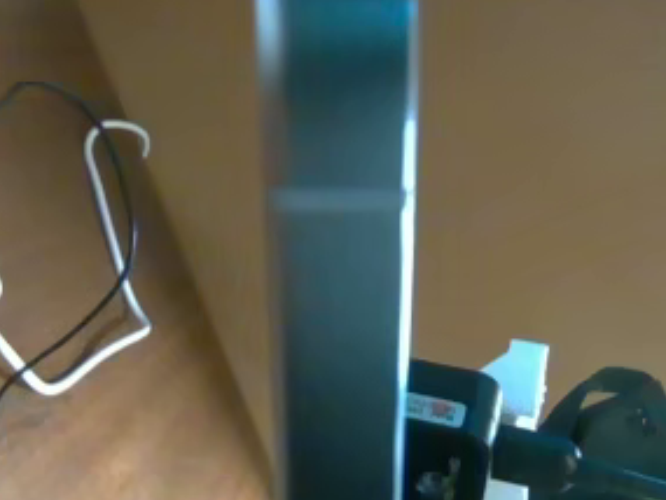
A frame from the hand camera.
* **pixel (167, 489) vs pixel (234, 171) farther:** Pixel (234, 171)
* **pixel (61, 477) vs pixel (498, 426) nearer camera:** Pixel (498, 426)
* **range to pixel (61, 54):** 87 cm
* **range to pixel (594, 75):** 86 cm
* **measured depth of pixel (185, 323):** 95 cm
